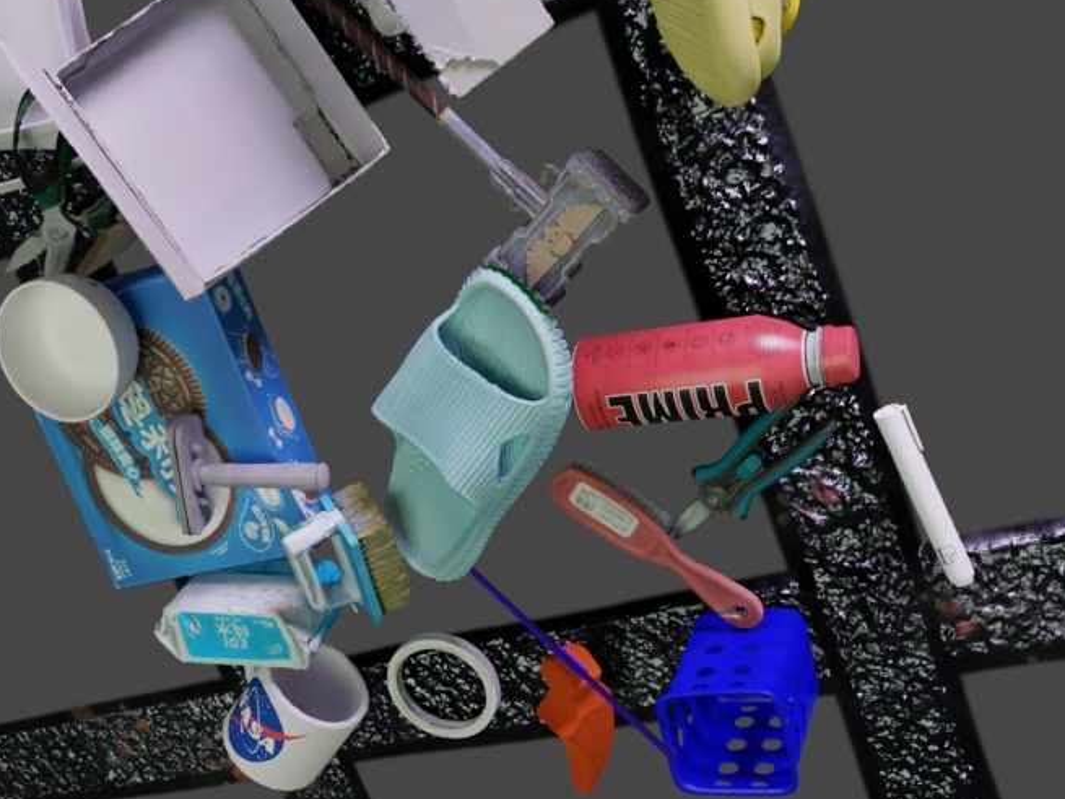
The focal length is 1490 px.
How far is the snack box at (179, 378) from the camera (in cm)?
115.3
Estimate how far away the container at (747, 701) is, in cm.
103.3
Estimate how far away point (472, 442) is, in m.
0.992
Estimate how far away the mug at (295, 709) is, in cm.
123.0
